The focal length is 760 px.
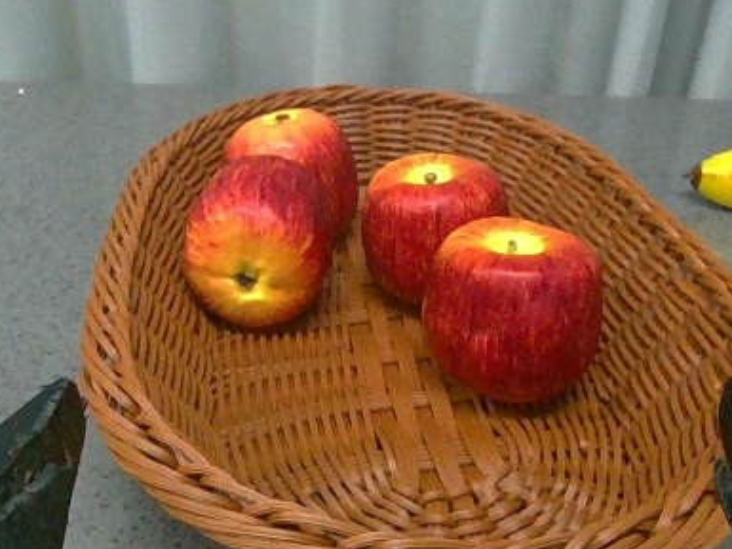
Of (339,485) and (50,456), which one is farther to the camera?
(339,485)

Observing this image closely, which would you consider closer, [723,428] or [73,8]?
[723,428]

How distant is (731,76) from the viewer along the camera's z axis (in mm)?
681

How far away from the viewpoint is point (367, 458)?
0.283m

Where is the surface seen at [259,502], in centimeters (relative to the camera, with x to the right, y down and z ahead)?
(-2.7, 5.6, 18.9)

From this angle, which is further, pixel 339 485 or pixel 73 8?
pixel 73 8

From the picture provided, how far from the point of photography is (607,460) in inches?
11.27

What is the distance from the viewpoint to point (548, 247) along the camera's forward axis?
0.288 m

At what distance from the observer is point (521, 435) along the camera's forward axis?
29.9 centimetres

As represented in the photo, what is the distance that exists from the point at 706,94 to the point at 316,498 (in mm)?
587

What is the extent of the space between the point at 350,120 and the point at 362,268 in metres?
0.111

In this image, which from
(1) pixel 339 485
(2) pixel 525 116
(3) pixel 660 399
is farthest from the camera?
(2) pixel 525 116

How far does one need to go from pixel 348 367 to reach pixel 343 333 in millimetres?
24

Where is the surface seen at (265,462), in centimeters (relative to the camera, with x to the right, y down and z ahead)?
(-3.7, 6.8, 27.6)

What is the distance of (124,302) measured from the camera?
10.17 inches

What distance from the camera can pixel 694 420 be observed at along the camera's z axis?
0.879 feet

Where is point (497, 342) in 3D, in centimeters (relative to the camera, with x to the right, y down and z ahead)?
(4.7, 2.5, 28.2)

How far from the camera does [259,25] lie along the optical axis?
667mm

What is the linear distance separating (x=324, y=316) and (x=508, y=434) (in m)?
0.102

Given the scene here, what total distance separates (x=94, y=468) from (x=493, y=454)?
0.149m

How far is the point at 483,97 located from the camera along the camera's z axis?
2.199 feet

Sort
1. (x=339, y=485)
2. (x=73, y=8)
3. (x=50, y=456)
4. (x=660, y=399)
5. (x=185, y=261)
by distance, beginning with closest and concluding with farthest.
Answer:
(x=50, y=456)
(x=339, y=485)
(x=660, y=399)
(x=185, y=261)
(x=73, y=8)

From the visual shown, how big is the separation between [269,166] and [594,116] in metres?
0.391
